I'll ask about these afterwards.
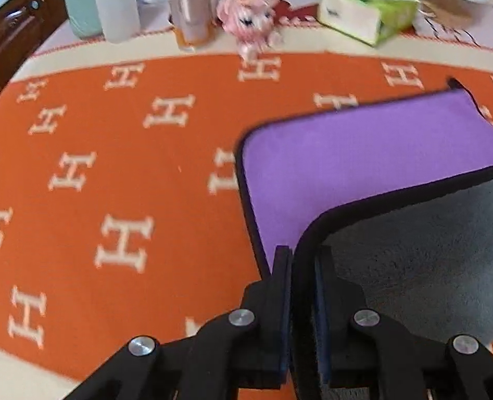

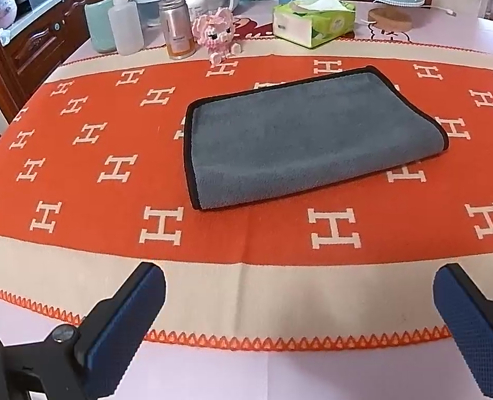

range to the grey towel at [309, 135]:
14.2 inches
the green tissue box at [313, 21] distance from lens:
18.3 inches
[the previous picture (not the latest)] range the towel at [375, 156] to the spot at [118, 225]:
9.0 inches
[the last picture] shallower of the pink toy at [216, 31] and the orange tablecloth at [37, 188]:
The orange tablecloth
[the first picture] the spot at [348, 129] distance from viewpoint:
10.9 inches
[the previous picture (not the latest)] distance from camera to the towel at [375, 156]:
10.2 inches
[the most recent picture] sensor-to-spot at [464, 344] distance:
3.0 inches
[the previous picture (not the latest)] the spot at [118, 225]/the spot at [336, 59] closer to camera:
The spot at [118, 225]
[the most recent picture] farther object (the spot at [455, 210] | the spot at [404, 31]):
The spot at [404, 31]
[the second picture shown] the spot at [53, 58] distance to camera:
54.5 inches
